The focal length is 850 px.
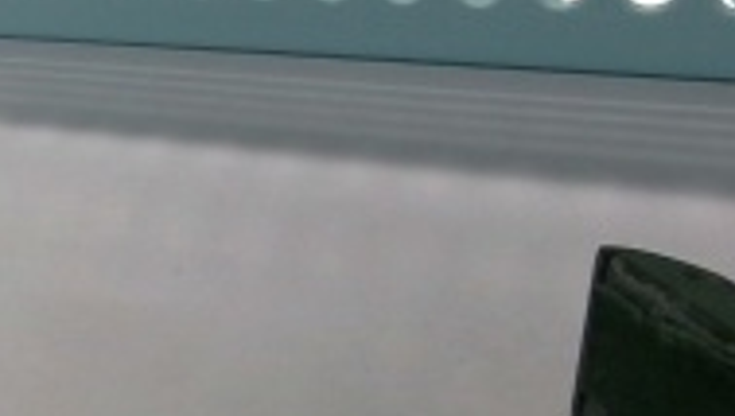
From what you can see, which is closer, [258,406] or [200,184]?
[258,406]

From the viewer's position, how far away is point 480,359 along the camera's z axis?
0.14 m

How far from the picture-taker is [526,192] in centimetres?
16.7

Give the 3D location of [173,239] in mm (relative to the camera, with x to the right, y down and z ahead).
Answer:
(-39, 6, 165)

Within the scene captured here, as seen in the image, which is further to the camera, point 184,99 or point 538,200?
point 184,99

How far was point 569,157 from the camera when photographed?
6.76 inches

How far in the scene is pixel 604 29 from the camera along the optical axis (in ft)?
0.57

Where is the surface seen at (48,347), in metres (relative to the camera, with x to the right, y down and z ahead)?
(-0.059, 0.026, 0.148)

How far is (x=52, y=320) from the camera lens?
0.15 m

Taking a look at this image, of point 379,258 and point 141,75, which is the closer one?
point 379,258

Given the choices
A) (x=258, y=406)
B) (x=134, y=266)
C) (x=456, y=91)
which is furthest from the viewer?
(x=456, y=91)

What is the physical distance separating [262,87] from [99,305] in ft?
0.22

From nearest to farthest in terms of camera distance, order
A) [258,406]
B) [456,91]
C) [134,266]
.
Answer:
[258,406]
[134,266]
[456,91]

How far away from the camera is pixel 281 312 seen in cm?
15.1

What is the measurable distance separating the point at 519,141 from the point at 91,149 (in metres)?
0.09

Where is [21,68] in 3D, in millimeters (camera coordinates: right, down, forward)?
(-88, -36, 206)

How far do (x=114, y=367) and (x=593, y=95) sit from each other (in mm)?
109

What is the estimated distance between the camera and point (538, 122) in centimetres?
17.9

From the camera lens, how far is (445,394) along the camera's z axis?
0.14 meters

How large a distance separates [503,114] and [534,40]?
0.01 meters

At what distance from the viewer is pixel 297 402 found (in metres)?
0.14

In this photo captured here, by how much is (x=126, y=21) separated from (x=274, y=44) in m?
0.04

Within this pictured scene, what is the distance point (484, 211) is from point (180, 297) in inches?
2.30
